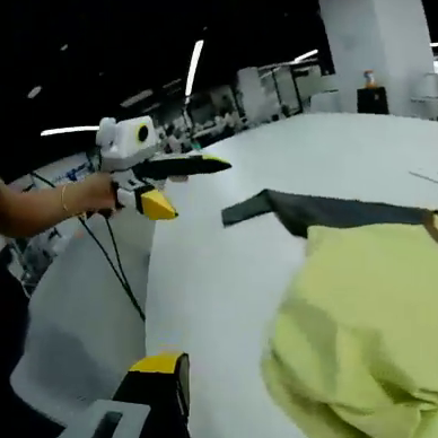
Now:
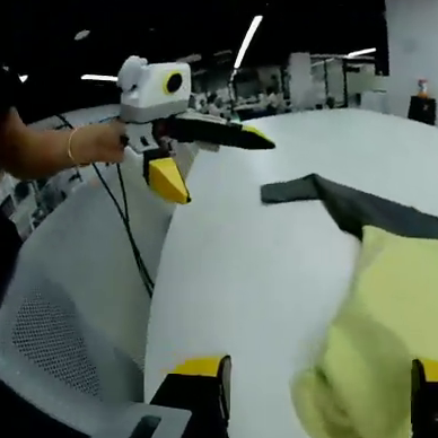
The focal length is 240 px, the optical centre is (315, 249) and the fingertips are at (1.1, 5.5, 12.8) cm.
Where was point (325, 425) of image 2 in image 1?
[291, 396]
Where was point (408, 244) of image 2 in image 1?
[348, 234]
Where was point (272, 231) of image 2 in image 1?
[232, 249]
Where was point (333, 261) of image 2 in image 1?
[285, 263]
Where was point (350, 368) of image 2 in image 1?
[298, 346]
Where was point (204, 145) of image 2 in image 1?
[176, 178]
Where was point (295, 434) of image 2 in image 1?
[266, 408]
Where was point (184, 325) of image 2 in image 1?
[172, 338]
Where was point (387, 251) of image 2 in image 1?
[326, 244]
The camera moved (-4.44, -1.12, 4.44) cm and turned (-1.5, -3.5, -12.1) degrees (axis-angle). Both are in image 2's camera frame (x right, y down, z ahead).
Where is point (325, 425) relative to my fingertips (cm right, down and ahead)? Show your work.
Match in image 1: (291, 396)
Lens distortion: too large to triangulate
Depth ≈ 14.0 cm
Right of the camera ≈ 0.7 cm
Down from the camera ≈ 12.8 cm
From the fingertips = (right, down, depth) - fingertips = (0.7, 12.8, 14.0) - (1.1, 5.5, 12.8) = (-0.4, 7.3, 1.2) cm
Between the fingers? no
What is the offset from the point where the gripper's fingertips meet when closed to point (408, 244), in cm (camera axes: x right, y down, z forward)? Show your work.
Match in image 1: (348, 234)
Lens distortion: too large to triangulate
Depth ≈ 29.0 cm
Right of the camera ≈ 11.8 cm
Down from the camera ≈ -0.6 cm
From the fingertips = (right, down, depth) - fingertips = (11.8, -0.6, 29.0) - (1.1, 5.5, 12.8) = (10.7, -6.1, 16.2) cm
Between the fingers? no
